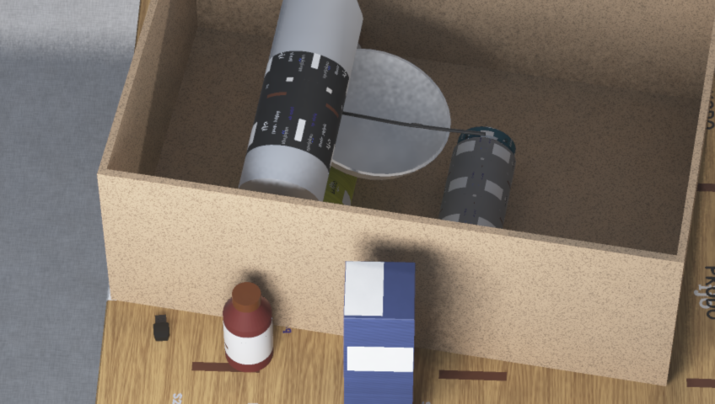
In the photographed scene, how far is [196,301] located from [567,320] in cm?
40.1

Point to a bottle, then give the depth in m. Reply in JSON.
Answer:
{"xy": [248, 329], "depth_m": 3.151}

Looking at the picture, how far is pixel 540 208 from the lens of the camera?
10.957ft

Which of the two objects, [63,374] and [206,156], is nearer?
[206,156]

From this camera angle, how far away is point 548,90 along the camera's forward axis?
11.290ft

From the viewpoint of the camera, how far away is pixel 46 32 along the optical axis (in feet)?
15.24

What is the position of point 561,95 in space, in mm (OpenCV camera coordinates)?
(231, -120, 3437)

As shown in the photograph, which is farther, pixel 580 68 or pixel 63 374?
pixel 63 374

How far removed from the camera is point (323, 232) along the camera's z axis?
310.0 cm

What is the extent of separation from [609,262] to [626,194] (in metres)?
0.31

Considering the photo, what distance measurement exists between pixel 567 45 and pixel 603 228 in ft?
0.73

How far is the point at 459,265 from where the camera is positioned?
122.06 inches

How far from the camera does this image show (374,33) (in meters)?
3.45

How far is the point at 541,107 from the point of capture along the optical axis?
134.90 inches

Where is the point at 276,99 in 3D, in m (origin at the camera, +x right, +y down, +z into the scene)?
(-0.083, -0.106, 3.145)

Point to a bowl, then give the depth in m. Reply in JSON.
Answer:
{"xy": [395, 100], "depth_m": 3.320}

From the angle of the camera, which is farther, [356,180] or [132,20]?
[132,20]

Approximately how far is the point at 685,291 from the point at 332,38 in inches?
18.66

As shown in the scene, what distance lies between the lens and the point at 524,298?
312.4 centimetres
